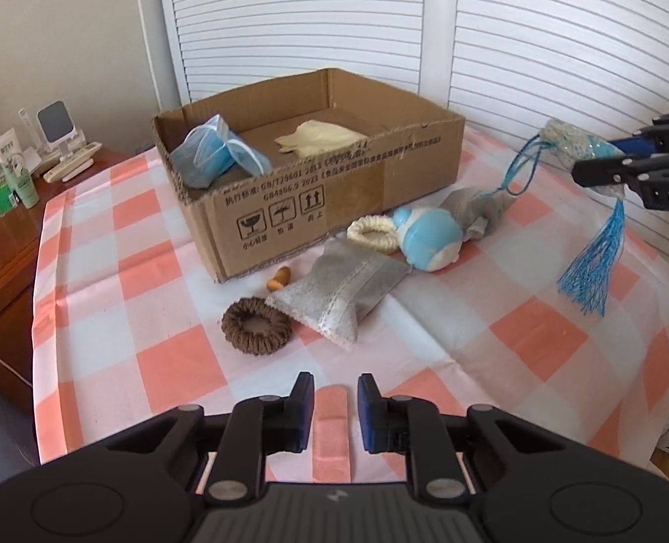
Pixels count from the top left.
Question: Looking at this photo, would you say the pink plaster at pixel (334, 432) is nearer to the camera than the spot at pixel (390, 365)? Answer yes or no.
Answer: yes

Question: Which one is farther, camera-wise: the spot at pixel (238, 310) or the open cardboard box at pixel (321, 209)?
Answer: the open cardboard box at pixel (321, 209)

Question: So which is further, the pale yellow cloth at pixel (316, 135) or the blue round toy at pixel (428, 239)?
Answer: the pale yellow cloth

